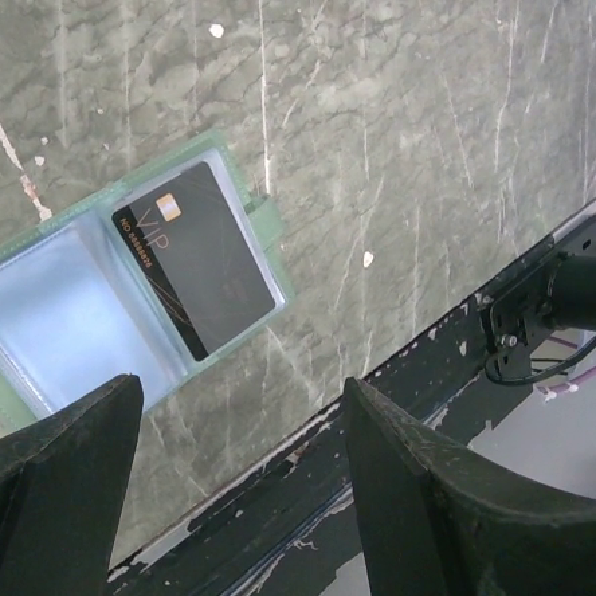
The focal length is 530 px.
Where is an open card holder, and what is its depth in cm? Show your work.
Position in the image: (48, 316)
Opposite edges: (67, 210), (169, 392)
Size in the image = √((169 - 67)² + (392 - 210)²) = 209 px
True size ≈ 9.9 cm
Distance from the camera = focal length · true size / size in the image = 530 · 9.9 / 209 = 25.1 cm
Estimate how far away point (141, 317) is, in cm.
24.9
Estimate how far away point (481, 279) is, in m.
0.414
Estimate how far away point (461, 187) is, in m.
0.384
